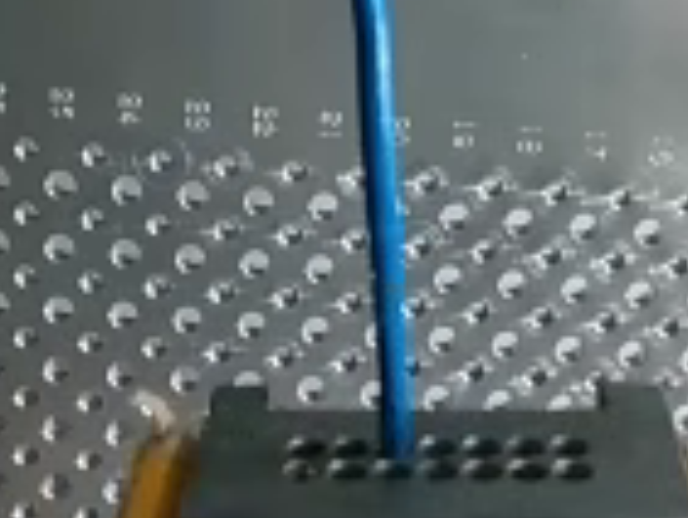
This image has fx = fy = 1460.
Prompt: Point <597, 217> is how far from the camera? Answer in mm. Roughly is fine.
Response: 446

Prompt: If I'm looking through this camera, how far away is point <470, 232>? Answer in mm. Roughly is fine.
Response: 448

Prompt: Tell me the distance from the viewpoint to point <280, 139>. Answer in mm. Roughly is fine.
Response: 443

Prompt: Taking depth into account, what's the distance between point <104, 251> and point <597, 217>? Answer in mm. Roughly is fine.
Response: 152

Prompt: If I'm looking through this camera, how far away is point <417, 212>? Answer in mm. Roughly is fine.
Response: 448

